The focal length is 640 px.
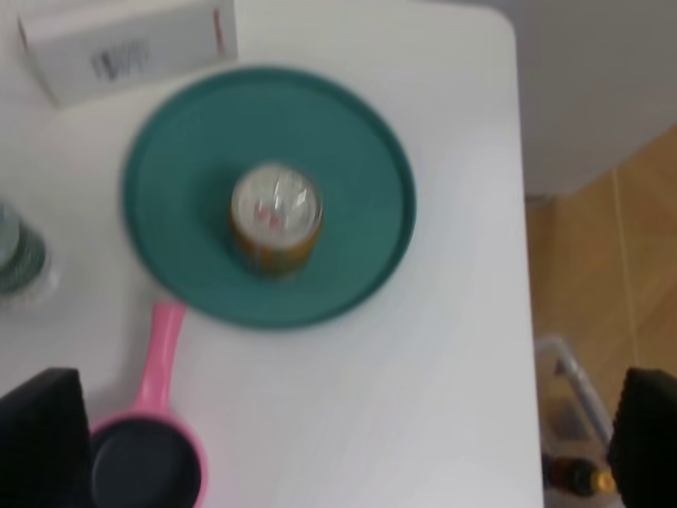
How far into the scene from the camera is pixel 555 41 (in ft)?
2.55

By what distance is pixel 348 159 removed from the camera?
1.735ft

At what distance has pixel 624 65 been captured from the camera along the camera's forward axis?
2.728ft

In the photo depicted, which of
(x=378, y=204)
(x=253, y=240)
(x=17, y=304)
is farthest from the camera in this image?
(x=378, y=204)

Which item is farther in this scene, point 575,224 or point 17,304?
point 575,224

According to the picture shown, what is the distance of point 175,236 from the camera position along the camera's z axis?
1.615ft

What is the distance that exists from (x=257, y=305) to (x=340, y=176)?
127mm

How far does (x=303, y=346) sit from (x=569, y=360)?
0.84 meters

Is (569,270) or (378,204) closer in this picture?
(378,204)

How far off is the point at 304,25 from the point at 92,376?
0.34 meters

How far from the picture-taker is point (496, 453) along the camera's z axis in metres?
0.48

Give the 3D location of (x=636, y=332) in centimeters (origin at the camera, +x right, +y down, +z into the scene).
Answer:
(60.9, 15.1, 130.6)

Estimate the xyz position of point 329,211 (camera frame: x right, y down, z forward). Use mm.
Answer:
(-5, -38, 515)

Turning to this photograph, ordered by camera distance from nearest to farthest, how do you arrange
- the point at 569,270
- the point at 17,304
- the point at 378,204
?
the point at 17,304 → the point at 378,204 → the point at 569,270

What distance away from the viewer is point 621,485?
0.12m

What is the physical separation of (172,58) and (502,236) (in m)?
0.30

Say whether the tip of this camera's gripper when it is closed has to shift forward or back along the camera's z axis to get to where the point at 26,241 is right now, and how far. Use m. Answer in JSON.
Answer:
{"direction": "forward", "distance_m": 0.294}

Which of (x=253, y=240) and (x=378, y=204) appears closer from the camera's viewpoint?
(x=253, y=240)

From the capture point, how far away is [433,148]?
21.50 inches

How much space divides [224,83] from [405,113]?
0.15 metres

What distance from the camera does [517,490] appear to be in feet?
1.56

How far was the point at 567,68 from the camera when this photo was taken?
2.751 feet

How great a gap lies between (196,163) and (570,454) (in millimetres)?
982

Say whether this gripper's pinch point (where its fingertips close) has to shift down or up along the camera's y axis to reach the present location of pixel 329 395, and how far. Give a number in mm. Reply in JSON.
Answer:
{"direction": "down", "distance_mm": 72}

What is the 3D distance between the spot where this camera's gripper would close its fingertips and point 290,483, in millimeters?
362

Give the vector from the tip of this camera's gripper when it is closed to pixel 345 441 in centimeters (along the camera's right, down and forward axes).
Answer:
(0.2, 10.4, 34.9)

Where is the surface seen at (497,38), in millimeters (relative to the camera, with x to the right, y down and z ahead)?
(147, -200, 585)
